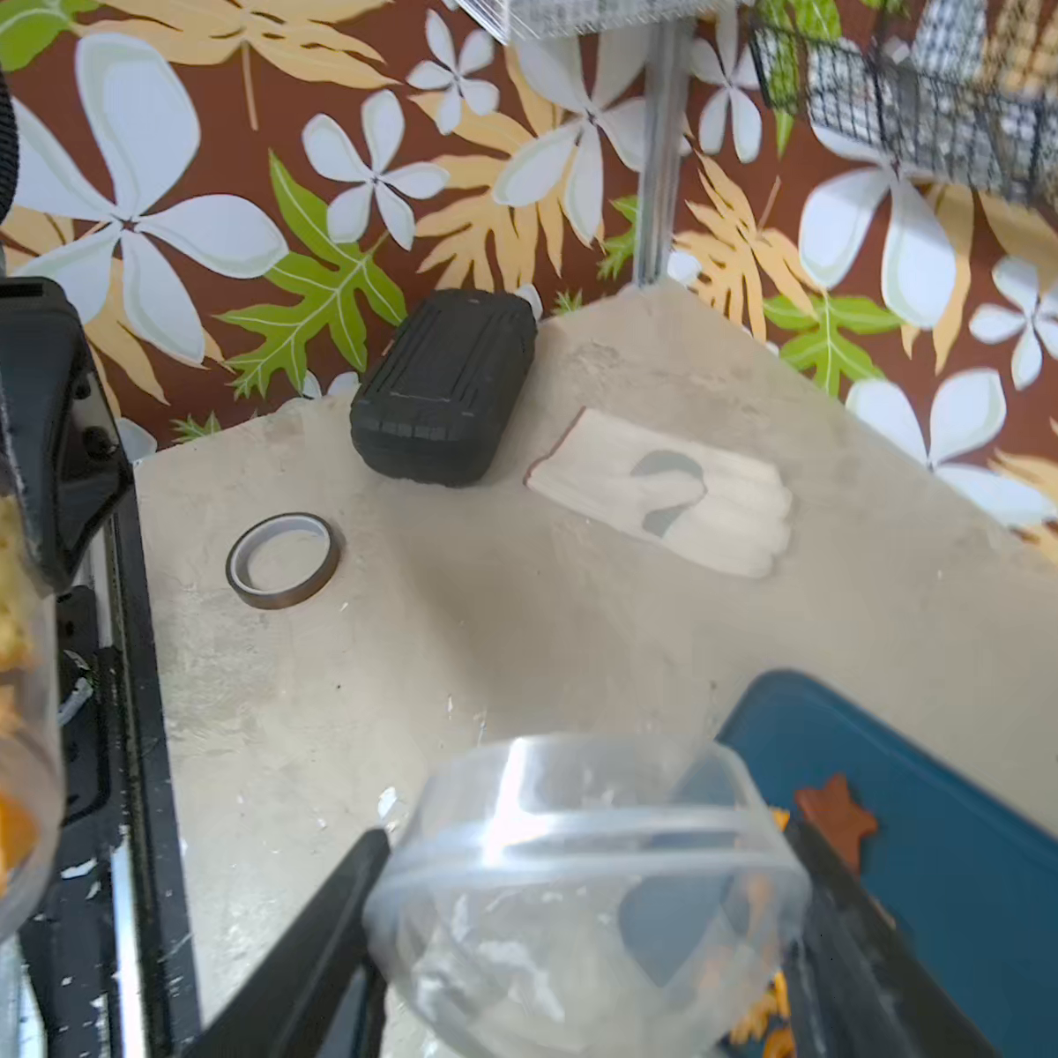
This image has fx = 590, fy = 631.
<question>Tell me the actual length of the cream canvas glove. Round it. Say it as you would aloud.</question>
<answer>Twenty-four centimetres.</answer>
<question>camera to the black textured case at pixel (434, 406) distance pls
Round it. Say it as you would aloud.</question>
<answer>Fifty-six centimetres.</answer>
